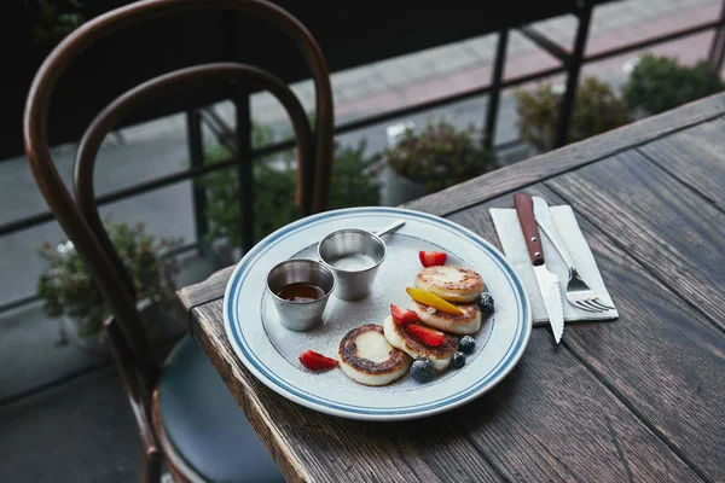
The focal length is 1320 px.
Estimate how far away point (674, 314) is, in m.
1.302
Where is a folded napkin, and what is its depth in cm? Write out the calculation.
Pixel: (552, 261)
Edge pixels: (500, 208), (609, 319)
Apparent size = √((609 - 500)² + (319 - 208)²) = 156 px
Actual size ≈ 16.2 cm
Depth = focal length × actual size / apparent size = 1320 × 16.2 / 156 = 137.1 cm
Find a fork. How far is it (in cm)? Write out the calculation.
Pixel: (575, 280)
Edge pixels: (534, 198), (593, 312)
Apparent size = √((593 - 534)² + (312 - 198)²) = 128 px
Actual size ≈ 12.7 cm
Depth = focal length × actual size / apparent size = 1320 × 12.7 / 128 = 131.0 cm
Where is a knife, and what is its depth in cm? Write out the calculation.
Pixel: (540, 265)
Edge pixels: (520, 193), (560, 341)
Apparent size = √((560 - 520)² + (341 - 193)²) = 153 px
Actual size ≈ 15.5 cm
Depth = focal length × actual size / apparent size = 1320 × 15.5 / 153 = 133.7 cm
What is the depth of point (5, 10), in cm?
174.1
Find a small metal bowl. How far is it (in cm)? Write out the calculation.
Pixel: (300, 275)
Edge pixels: (300, 259), (301, 331)
Apparent size = √((301 - 300)² + (331 - 259)²) = 72 px
Actual size ≈ 7.1 cm
Depth = focal length × actual size / apparent size = 1320 × 7.1 / 72 = 130.2 cm
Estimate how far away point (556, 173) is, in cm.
148.4
